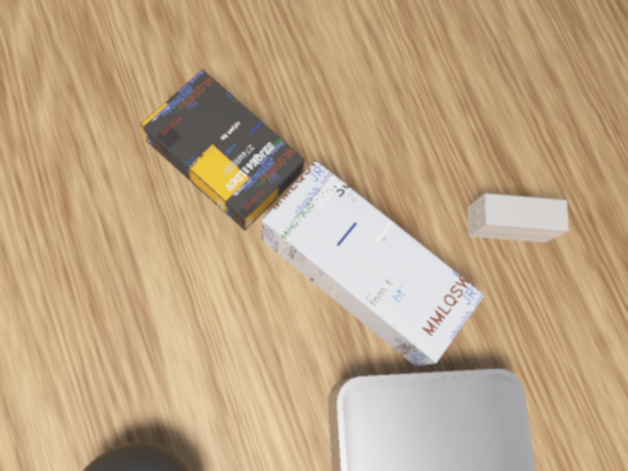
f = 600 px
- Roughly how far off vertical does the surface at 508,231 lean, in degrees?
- 1°
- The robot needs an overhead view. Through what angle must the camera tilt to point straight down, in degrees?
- 16°
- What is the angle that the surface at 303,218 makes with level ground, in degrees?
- 0°
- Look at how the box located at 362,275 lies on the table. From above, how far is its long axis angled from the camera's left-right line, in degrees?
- 39°
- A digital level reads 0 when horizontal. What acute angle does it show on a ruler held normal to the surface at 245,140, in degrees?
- 90°
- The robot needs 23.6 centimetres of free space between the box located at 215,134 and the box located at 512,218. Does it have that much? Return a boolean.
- false
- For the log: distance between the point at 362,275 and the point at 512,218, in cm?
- 10.7 centimetres
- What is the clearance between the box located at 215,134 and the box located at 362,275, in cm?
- 0.8 centimetres
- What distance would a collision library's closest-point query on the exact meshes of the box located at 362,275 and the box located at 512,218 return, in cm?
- 4.2 centimetres
